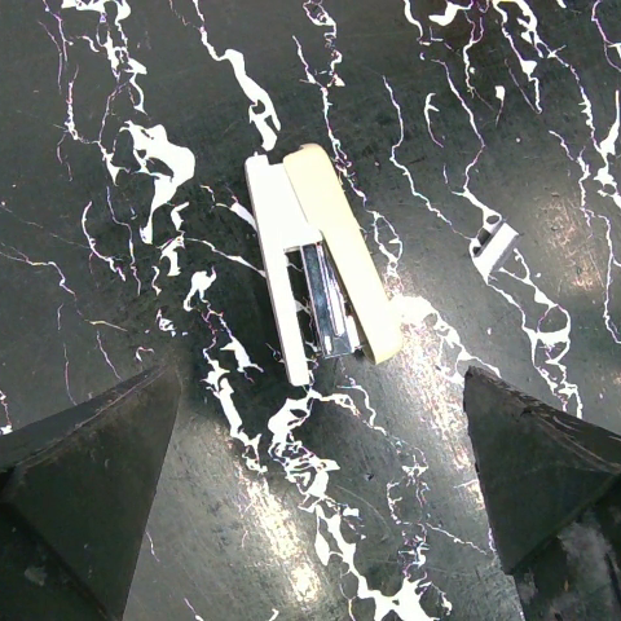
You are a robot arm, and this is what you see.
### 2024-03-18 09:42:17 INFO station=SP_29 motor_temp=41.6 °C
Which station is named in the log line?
The station named in the log line is SP_29.

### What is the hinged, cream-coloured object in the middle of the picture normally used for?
Fastening sheets of paper together

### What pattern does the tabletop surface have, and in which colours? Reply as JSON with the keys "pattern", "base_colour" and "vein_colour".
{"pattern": "marble-like veins", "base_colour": "black", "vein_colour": "white"}

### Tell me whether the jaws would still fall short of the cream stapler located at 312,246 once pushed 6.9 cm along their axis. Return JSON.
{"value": true}

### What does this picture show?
An open cream stapler lies on a shiny black surface with white marble-like veins, with a small block of staples off to the right and dark gripper fingers at the lower corners.

